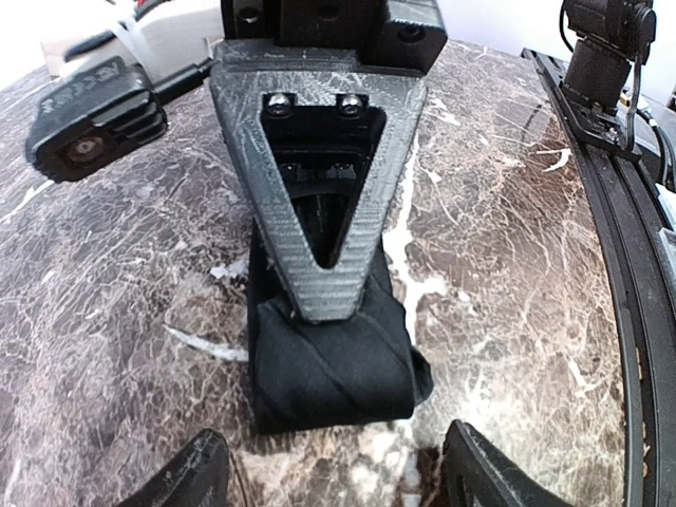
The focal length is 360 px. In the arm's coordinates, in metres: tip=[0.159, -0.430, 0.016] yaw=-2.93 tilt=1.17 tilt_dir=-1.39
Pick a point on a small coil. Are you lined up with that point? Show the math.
Small coil: at (330, 364)
Going straight down, the gripper lands at: (336, 452)
Error right in the picture ≈ -0.003 m
Error up in the picture ≈ 0.018 m
Picture right, in the arm's axes = (cos(yaw), sin(yaw)) = (cos(-2.93), sin(-2.93)) = (-0.978, -0.210)
Picture up, in the arm's axes = (-sin(yaw), cos(yaw)) = (0.210, -0.978)
Move = error right * picture right + error up * picture up = -0.003 * (-0.978, -0.210) + 0.018 * (0.210, -0.978) = (0.007, -0.017) m
New position = tip + move = (0.159, -0.430) + (0.007, -0.017) = (0.166, -0.447) m
Length of the move = sqrt(0.007^2 + (-0.017)^2) = 0.018 m
Lined up (within 0.02 m)? 0.018 < 0.02, so yes
